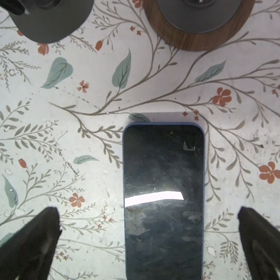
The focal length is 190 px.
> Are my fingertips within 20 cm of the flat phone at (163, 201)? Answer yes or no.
yes
